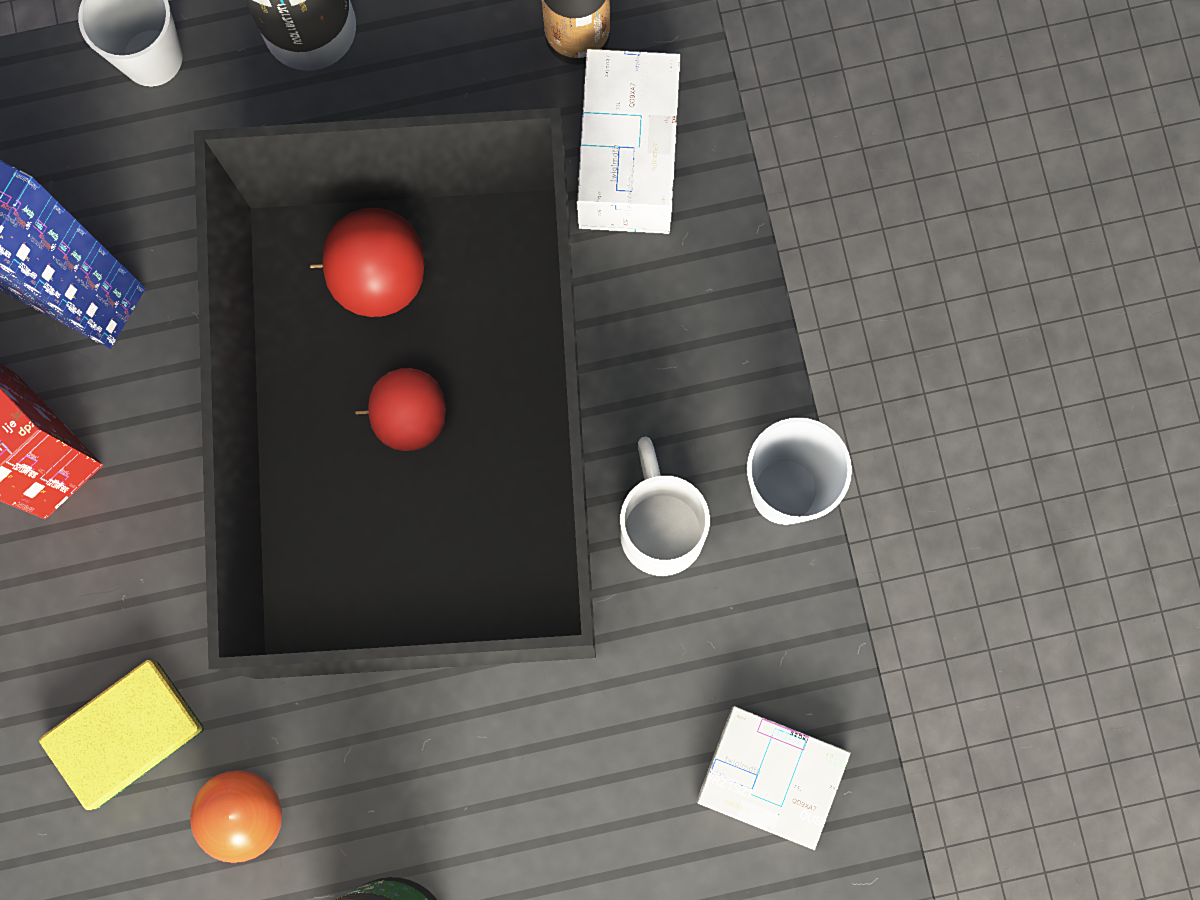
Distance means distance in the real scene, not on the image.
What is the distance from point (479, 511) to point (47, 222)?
39.3cm

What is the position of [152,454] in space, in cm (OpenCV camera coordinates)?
(-35.0, 0.4, 144.2)

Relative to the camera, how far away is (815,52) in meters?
2.326

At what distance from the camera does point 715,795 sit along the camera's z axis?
136.7cm

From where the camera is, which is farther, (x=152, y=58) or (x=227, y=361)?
(x=152, y=58)

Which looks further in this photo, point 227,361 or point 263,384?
point 263,384

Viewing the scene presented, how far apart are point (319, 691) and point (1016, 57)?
1.356 meters

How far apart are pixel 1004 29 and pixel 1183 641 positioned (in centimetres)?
79.2

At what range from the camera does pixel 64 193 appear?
4.845ft

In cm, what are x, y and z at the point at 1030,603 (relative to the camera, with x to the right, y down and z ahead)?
(51.6, 18.4, 221.1)

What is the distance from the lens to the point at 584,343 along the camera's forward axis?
1.453 metres

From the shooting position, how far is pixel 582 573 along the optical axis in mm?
1253

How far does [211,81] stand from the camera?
1491 millimetres

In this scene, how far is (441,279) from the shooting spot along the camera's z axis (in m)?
1.459

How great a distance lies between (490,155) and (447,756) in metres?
0.455

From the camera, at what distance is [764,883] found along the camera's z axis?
138.4cm
